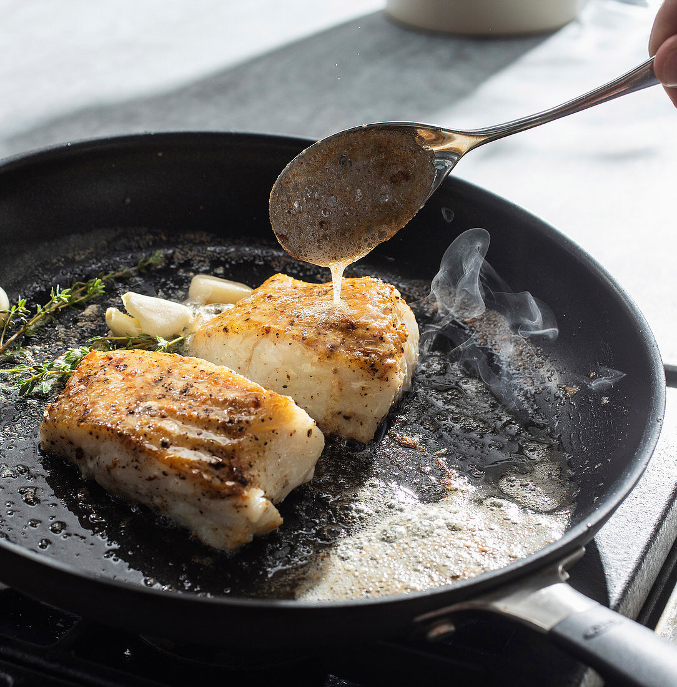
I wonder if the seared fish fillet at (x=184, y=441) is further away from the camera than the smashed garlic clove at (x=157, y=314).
no
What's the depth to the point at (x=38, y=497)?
about 37.2cm
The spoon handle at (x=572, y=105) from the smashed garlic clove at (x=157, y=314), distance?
about 18.5cm
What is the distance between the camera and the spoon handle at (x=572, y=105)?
about 37.5cm
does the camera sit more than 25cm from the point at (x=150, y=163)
yes
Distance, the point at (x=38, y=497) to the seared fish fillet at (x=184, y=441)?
about 5.8cm
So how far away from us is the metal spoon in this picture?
about 41.2cm
